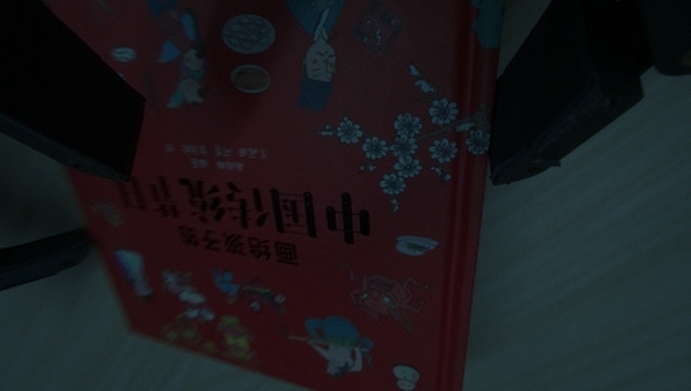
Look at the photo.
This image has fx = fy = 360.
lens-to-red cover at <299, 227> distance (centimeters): 12.1
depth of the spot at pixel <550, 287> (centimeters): 14.5
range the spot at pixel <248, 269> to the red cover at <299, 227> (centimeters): 3.9
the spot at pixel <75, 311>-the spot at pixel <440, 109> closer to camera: spot at pixel <440, 109>
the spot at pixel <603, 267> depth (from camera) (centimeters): 13.7
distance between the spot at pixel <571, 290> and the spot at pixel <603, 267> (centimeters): 1.5
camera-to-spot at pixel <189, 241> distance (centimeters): 15.1
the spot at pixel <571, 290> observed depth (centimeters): 14.4
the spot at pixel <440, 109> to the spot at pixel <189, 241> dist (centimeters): 11.8
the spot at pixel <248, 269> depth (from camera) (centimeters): 14.5
